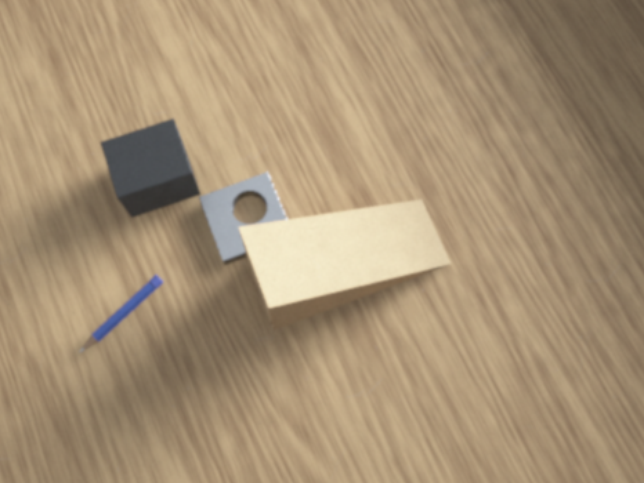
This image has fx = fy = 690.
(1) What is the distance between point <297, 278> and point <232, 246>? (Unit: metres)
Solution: 0.104
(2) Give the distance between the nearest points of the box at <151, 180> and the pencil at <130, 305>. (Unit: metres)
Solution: 0.060
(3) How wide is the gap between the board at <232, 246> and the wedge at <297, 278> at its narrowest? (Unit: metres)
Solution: 0.005
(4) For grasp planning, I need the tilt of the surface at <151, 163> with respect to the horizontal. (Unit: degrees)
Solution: 0
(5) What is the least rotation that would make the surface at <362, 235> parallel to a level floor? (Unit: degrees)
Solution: 33
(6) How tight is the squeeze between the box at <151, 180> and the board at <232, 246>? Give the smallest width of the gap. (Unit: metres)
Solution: 0.007
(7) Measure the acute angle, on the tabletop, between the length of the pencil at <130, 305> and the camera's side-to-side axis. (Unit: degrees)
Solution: 45
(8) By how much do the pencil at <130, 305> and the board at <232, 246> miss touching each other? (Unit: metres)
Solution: 0.055
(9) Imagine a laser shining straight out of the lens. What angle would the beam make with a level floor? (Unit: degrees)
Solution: 74
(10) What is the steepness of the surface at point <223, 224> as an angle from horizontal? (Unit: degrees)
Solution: 0
